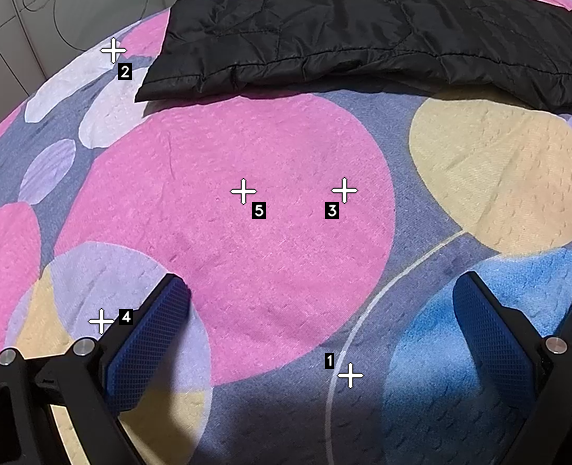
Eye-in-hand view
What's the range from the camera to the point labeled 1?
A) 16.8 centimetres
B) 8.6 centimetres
B
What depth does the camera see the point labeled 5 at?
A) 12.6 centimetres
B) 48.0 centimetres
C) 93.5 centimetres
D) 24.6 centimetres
A
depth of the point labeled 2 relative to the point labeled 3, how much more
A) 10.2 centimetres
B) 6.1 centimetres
A
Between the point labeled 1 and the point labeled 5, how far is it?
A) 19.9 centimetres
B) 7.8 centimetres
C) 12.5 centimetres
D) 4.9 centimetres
B
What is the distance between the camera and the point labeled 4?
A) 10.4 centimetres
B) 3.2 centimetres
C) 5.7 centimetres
A
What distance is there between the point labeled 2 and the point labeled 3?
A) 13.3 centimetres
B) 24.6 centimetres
B
